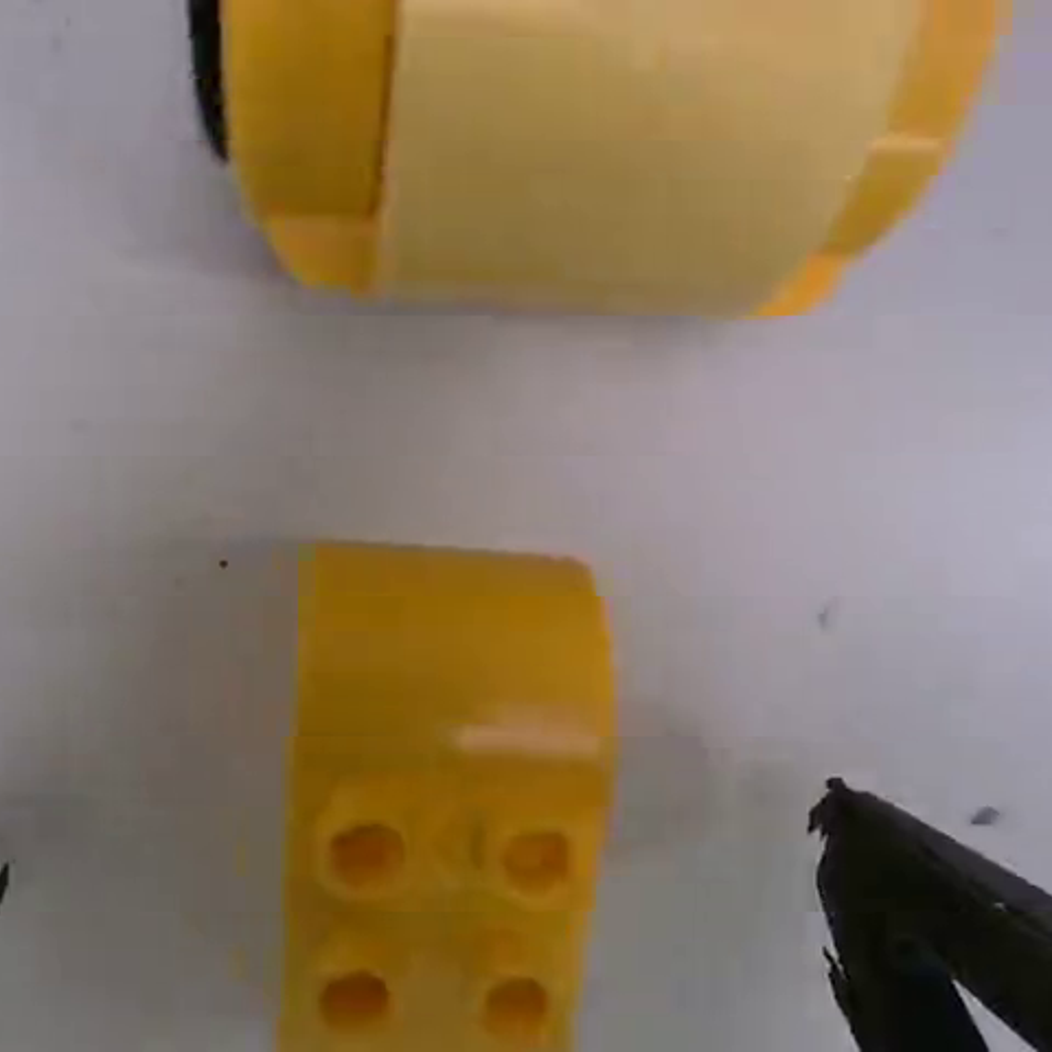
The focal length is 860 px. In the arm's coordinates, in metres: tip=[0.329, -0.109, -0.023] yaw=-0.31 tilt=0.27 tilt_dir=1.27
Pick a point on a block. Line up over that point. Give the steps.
Block: pixel (450, 768)
Going straight down, the gripper lands at: (408, 844)
Error right in the picture ≈ 0.003 m
Error up in the picture ≈ 0.016 m
Picture right, in the arm's axes = (cos(yaw), sin(yaw)) = (cos(-0.31), sin(-0.31)) = (0.952, -0.305)
Picture up, in the arm's axes = (-sin(yaw), cos(yaw)) = (0.305, 0.952)
Move = error right · picture right + error up · picture up = 0.003 · (0.952, -0.305) + 0.016 · (0.305, 0.952) = (0.008, 0.014) m
New position = tip + move = (0.329, -0.109) + (0.008, 0.014) = (0.337, -0.095) m
Length of the move = √(0.008² + 0.014²) = 0.016 m
Already lined up (within 0.02 m)? 0.016 < 0.02, so yes
